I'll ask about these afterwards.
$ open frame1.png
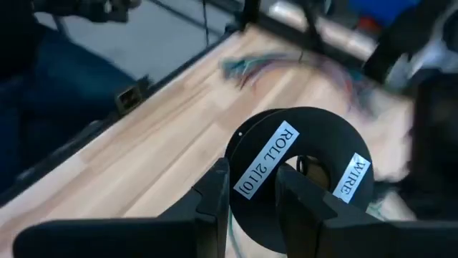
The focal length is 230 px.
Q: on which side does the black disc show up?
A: right
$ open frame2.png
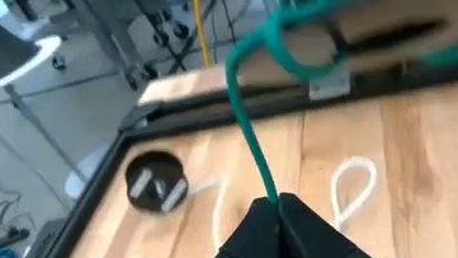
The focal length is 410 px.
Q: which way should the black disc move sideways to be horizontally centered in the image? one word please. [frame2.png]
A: right
